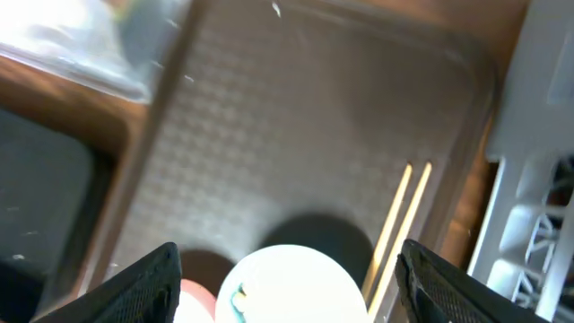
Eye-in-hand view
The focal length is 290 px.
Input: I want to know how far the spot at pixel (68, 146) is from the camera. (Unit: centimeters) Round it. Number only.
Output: 32
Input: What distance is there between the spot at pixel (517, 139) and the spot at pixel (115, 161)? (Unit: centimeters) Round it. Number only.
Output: 37
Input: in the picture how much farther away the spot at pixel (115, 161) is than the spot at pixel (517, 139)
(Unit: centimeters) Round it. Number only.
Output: 9
